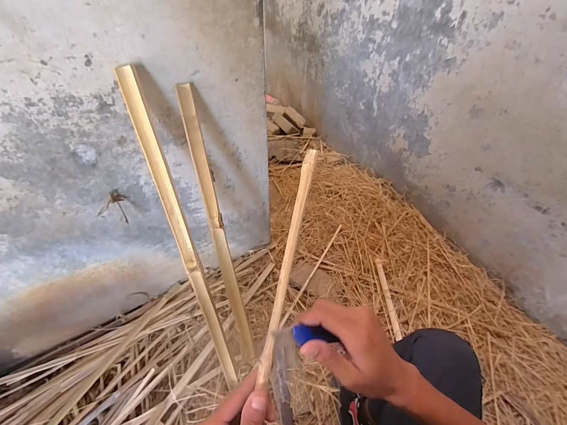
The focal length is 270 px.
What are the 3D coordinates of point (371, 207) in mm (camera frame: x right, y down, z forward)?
(407, -21, 1275)

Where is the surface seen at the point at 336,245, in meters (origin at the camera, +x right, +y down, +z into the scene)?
(0.221, 0.140, 1.150)

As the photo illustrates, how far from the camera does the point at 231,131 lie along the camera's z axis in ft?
2.37

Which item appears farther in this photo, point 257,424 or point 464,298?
point 464,298

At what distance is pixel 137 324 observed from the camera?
0.93 metres

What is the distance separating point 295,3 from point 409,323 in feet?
5.38

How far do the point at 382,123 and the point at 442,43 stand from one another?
0.39 meters

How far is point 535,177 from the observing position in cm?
83.6

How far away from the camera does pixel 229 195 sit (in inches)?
34.22

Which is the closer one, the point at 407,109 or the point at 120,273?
the point at 120,273

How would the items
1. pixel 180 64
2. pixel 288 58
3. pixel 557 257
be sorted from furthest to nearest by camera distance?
pixel 288 58
pixel 557 257
pixel 180 64

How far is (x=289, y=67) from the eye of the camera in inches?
68.85

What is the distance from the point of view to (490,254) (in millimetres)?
1048

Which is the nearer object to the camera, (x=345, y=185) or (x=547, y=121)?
(x=547, y=121)

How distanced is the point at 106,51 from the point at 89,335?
34.60 inches

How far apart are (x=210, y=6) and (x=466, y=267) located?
120.3cm

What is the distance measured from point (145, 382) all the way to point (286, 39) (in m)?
1.82

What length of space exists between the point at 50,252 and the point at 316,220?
0.92 meters

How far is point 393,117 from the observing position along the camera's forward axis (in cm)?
121.8

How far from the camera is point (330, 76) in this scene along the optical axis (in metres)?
1.47

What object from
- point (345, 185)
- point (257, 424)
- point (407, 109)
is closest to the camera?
point (257, 424)

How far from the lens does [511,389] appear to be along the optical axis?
832 mm

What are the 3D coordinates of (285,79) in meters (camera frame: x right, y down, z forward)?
(0.015, -0.894, 1.848)
